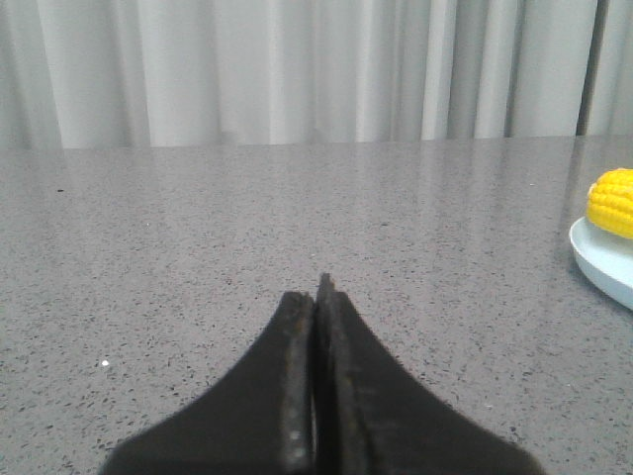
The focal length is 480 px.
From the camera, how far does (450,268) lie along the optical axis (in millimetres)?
349

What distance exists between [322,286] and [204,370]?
0.156m

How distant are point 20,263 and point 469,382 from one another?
1.076 feet

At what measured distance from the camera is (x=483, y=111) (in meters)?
0.752

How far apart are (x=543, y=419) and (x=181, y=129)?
24.61 inches

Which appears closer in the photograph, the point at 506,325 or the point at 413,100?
the point at 506,325

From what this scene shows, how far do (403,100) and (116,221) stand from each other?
0.469 m

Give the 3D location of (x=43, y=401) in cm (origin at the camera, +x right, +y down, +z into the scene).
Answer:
(-12.9, 8.7, 23.0)

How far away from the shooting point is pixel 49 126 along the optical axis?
72.6 centimetres

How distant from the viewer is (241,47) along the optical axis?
0.694 m

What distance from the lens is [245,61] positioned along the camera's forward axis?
70.1 centimetres

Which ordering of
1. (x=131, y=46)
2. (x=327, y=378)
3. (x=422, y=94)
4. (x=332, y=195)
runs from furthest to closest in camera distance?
1. (x=422, y=94)
2. (x=131, y=46)
3. (x=332, y=195)
4. (x=327, y=378)

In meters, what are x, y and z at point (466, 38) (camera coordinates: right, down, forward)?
(0.220, -0.262, 0.720)

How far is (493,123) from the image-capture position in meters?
0.756

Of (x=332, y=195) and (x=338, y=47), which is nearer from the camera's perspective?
(x=332, y=195)

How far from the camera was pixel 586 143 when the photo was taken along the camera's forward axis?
0.714 metres

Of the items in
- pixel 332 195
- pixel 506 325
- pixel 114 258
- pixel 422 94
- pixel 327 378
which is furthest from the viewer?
pixel 422 94

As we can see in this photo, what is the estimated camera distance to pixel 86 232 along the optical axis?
426 millimetres

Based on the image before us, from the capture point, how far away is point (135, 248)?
0.390 m

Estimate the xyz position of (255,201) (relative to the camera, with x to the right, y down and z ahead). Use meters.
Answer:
(-0.063, -0.014, 0.494)

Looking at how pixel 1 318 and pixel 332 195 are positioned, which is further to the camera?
pixel 332 195

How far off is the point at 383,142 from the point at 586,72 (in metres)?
0.320

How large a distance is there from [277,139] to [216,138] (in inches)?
3.72
